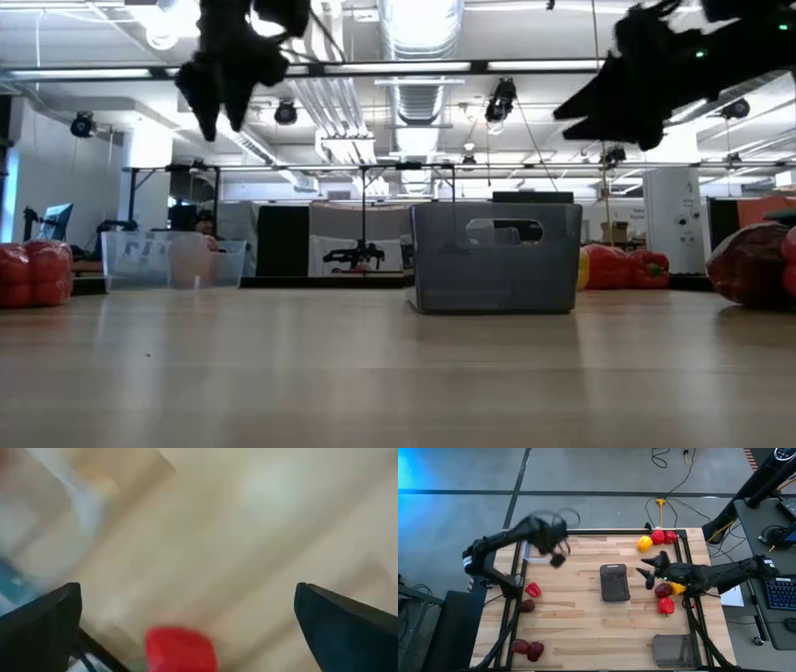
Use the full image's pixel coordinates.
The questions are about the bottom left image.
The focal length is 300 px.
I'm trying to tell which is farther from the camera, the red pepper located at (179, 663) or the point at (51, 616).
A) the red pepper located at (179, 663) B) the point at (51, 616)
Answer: A) the red pepper located at (179, 663)
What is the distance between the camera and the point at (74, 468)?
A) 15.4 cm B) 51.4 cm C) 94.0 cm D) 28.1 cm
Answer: D) 28.1 cm
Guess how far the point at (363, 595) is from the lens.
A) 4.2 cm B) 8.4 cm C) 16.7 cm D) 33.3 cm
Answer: D) 33.3 cm
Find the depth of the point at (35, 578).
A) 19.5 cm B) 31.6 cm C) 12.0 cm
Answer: B) 31.6 cm
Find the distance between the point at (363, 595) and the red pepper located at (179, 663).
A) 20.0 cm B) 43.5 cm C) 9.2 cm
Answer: A) 20.0 cm
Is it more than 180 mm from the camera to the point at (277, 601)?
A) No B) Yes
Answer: B) Yes
